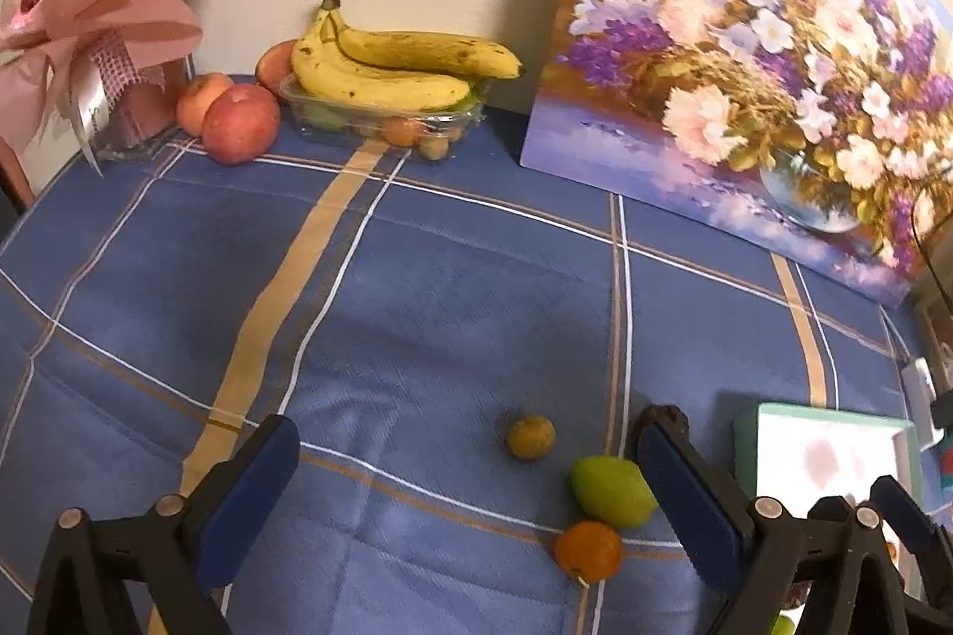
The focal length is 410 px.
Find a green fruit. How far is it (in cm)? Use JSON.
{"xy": [613, 489], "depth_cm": 18.3}
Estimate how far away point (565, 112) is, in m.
0.320
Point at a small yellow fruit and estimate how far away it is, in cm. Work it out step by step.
Pixel: (531, 436)
Endpoints: (504, 438), (555, 438)
Span in pixels = 555 - 504 = 51 px
True span ≈ 2.7 cm
Depth = focal length * true span / span in pixels = 410 * 2.7 / 51 = 21.7 cm
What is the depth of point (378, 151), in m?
0.351
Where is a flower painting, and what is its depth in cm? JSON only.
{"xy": [760, 61], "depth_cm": 23.9}
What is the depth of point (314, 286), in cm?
26.0
